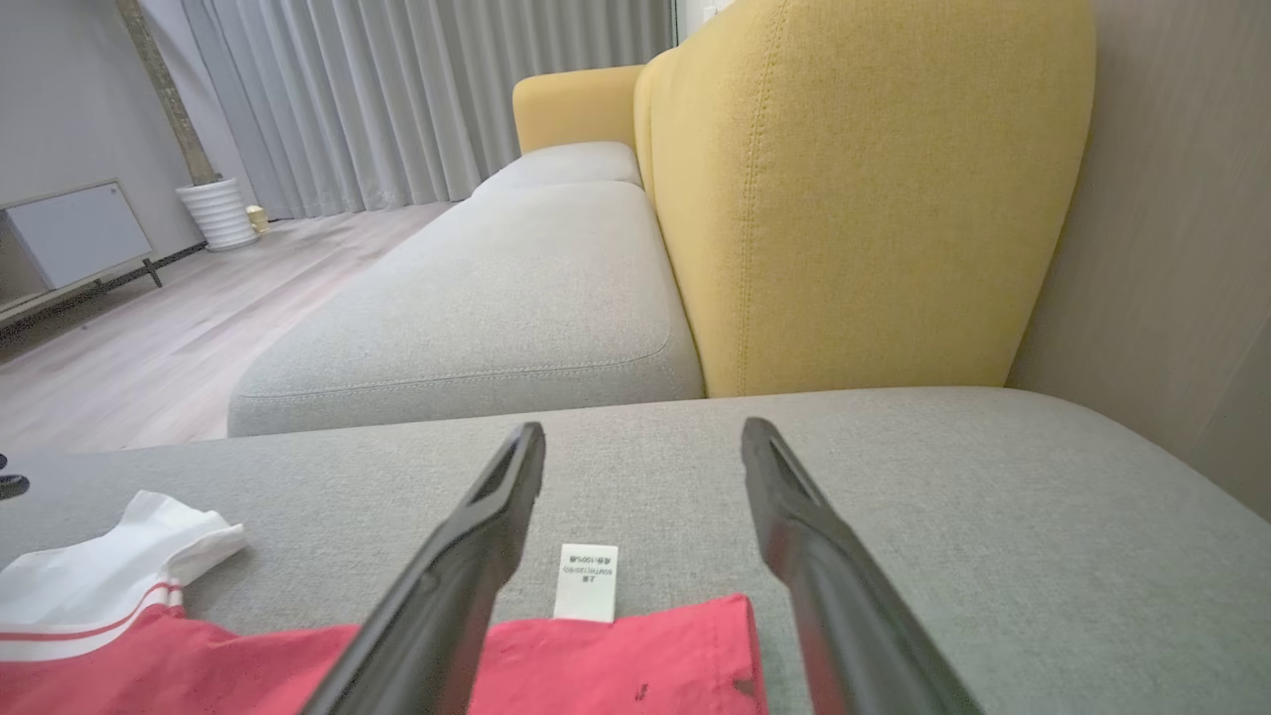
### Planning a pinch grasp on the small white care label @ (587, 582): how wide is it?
roughly 2.6 cm

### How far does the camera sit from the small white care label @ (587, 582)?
Close to 21.7 cm.

